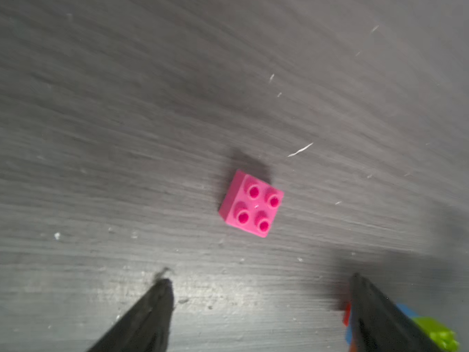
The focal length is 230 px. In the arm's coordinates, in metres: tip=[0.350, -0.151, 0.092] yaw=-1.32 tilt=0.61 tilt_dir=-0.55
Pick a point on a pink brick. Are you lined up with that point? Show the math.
Pink brick: pixel (250, 206)
Where the gripper would land if it went straight down: (210, 232)
Error right in the image ≈ 0.021 m
Error up in the image ≈ 0.020 m
Image right, in the arm's axes = (cos(yaw), sin(yaw)) = (cos(-1.32), sin(-1.32)) = (0.248, -0.969)
Image up, in the arm's axes = (-sin(yaw), cos(yaw)) = (0.969, 0.248)
Move = error right × image right + error up × image up = 0.021 × (0.248, -0.969) + 0.020 × (0.969, 0.248) = (0.025, -0.015) m
Target = tip + move = (0.350, -0.151) + (0.025, -0.015) = (0.375, -0.166) m
Length of the move = √(0.025² + (-0.015)²) = 0.029 m
Lined up (within 0.02 m)? 0.029 ≥ 0.02, so no
